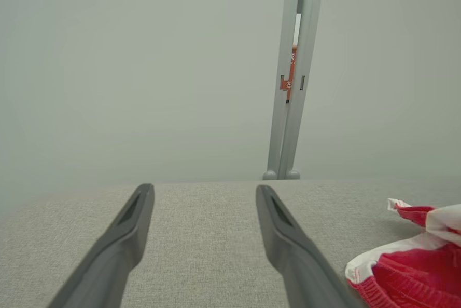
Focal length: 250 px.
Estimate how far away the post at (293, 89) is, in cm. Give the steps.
Actual size ≈ 7.8 cm
Opposite edges: (276, 88), (306, 91)
Size in pixels = √((306 - 276)² + (91 - 88)²) = 30 px
Distance = focal length · actual size / size in pixels = 250 · 7.8 / 30 = 65.0 cm
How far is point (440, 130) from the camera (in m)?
0.680
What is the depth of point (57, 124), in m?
0.682
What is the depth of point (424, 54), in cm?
59.2
